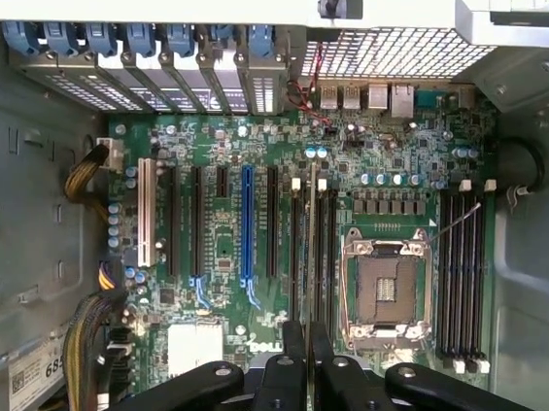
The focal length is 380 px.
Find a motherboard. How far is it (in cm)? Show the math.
Pixel: (344, 219)
Edge pixels: (108, 243), (493, 237)
Size in pixels = sqrt((493 - 108)**2 + (243 - 237)**2) = 385 px
True size ~ 31.8 cm
Distance from the camera = focal length * true size / size in pixels = 380 * 31.8 / 385 = 31.4 cm
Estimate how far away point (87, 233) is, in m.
0.30
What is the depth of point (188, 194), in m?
0.32
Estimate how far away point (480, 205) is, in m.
0.32
